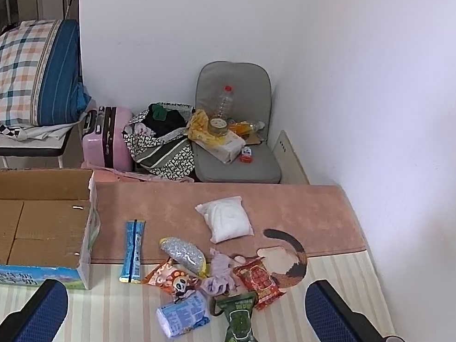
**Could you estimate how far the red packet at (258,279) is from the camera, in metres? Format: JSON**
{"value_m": 0.598}

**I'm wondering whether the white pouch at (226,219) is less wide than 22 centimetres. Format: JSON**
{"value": true}

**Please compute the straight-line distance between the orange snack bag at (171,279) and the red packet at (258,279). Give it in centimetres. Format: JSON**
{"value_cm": 19.1}

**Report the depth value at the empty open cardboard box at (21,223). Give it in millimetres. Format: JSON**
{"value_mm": 634}

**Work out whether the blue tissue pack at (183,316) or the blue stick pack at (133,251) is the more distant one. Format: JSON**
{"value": "blue stick pack"}

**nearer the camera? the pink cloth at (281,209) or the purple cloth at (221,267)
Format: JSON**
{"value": "purple cloth"}

